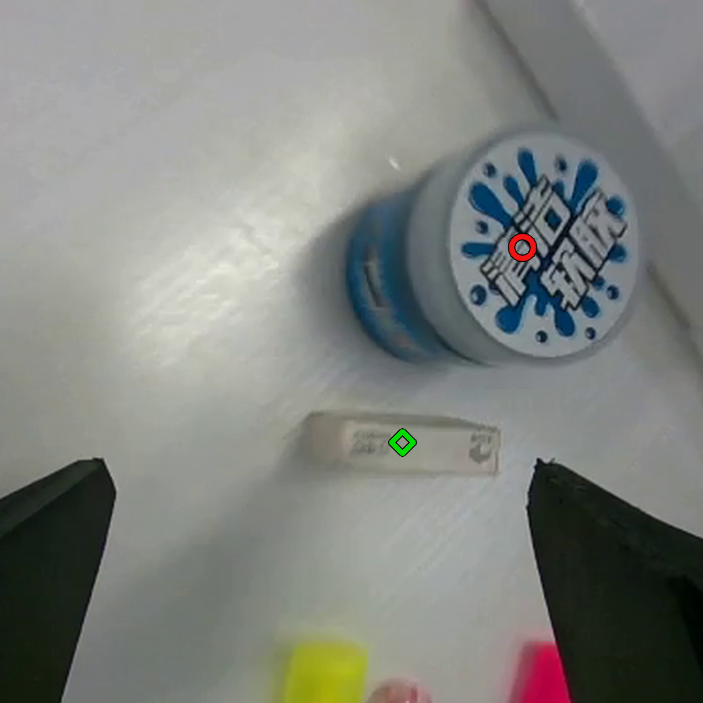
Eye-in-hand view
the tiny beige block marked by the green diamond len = 6.4 cm
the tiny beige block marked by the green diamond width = 1.7 cm
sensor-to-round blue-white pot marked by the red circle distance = 18.5 cm
